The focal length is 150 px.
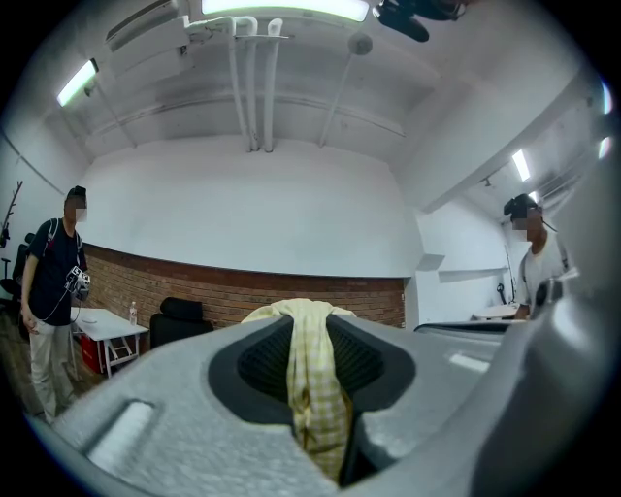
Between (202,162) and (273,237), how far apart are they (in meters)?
1.261

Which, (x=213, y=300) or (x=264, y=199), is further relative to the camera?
(x=264, y=199)

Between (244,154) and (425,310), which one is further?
(244,154)

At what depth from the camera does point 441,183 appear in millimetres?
1134

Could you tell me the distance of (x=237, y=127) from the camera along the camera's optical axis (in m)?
1.418

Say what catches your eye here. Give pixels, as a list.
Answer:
- fabric (316, 387)

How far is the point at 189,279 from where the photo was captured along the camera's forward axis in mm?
1076

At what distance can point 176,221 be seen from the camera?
107.2 centimetres

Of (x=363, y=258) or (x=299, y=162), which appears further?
(x=299, y=162)

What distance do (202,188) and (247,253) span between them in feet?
2.822

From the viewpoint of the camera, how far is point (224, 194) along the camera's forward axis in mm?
1242

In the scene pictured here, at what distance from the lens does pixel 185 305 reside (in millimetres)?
932

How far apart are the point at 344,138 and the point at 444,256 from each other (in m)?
1.876

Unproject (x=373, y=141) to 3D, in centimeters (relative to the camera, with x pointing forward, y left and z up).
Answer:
(161.1, -83.0, 140.4)

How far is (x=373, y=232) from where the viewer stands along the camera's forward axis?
143.3cm

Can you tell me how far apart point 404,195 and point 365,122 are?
1.025 metres

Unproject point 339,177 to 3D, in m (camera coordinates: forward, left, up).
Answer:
(1.571, -0.328, 0.801)

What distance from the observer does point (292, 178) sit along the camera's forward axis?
4.725 ft
